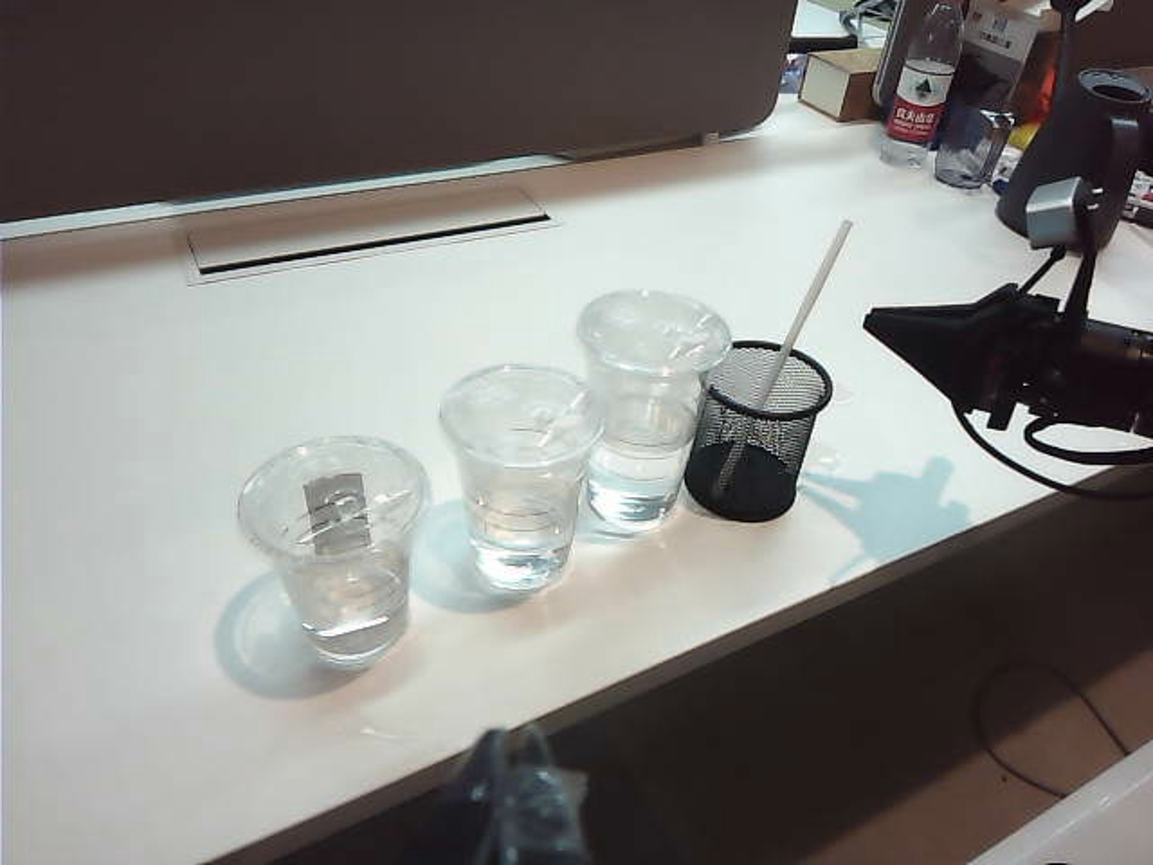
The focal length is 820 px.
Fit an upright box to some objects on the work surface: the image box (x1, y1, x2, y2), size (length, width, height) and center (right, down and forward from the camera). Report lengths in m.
- clear plastic cup: [238, 436, 429, 669], [0.088, 0.080, 0.109], [-0.129, 0.074, 0.465] m
- clear plastic cup: [440, 366, 604, 591], [0.088, 0.072, 0.126], [-0.035, 0.037, 0.506] m

